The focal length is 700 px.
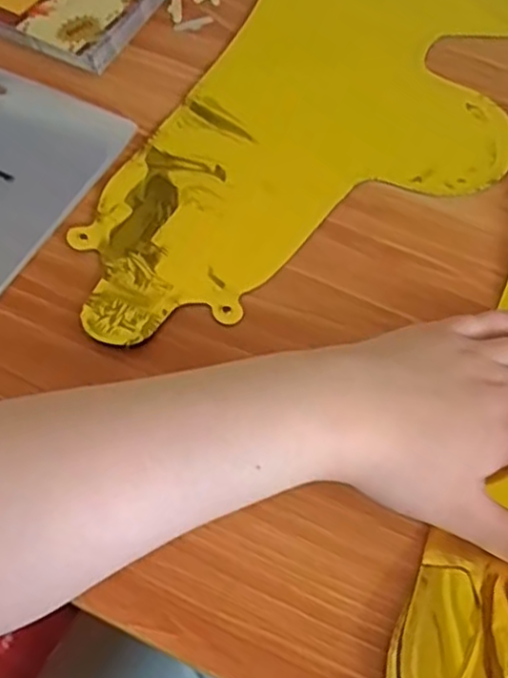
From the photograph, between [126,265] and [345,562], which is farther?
[126,265]

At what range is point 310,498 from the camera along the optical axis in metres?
0.317

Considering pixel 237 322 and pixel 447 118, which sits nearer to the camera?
pixel 237 322

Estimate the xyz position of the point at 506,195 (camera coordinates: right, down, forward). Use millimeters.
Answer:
(145, -82, 402)

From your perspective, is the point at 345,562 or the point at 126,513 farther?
the point at 345,562

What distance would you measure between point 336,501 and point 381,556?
0.104 ft

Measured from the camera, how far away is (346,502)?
317 mm

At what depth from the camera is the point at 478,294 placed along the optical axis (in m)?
0.373

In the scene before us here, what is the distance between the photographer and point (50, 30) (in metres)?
0.442

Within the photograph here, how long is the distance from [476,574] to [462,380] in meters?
0.084

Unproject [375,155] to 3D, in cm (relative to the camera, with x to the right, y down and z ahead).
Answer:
(7.2, -10.8, 42.0)

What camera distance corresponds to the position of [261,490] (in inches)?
10.84

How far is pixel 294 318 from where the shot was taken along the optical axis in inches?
14.40

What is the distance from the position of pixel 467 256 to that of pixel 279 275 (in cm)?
10.5

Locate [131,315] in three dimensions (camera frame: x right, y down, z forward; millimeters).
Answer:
(-63, -12, 359)

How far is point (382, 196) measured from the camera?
40.7 centimetres

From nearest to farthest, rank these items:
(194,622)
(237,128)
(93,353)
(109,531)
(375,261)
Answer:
(109,531), (194,622), (93,353), (375,261), (237,128)

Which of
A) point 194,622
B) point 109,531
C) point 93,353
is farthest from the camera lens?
point 93,353

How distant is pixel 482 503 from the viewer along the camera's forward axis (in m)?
0.290

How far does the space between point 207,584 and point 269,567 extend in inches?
1.09

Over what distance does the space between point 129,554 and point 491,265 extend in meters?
0.243

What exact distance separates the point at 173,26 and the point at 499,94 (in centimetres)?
21.5

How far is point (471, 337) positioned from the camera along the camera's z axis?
33.5 centimetres
